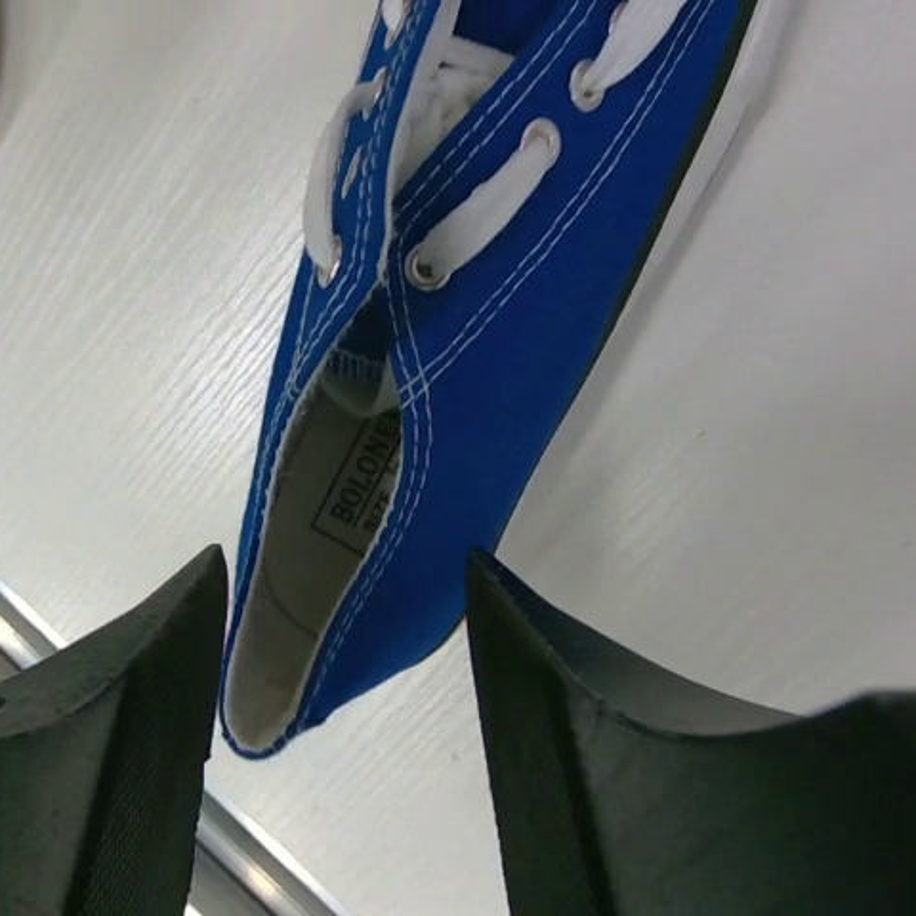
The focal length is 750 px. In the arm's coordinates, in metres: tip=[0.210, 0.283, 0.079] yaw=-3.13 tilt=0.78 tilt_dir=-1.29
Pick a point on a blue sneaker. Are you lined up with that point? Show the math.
Blue sneaker: pixel (520, 153)
Where the gripper would land if lowered straight down: (358, 550)
Error right in the picture ~ 0.033 m
Error up in the picture ~ 0.080 m
Picture right, in the arm's axes = (cos(yaw), sin(yaw)) = (cos(-3.13), sin(-3.13)) = (-1.000, -0.012)
Picture up, in the arm's axes = (-sin(yaw), cos(yaw)) = (0.012, -1.000)
Move = error right * picture right + error up * picture up = 0.033 * (-1.000, -0.012) + 0.080 * (0.012, -1.000) = (-0.032, -0.080) m
New position = tip + move = (0.210, 0.283) + (-0.032, -0.080) = (0.178, 0.203) m
Distance to move = sqrt((-0.032)**2 + (-0.080)**2) = 0.086 m
Lined up (within 0.02 m)? 0.086 >= 0.02, so no
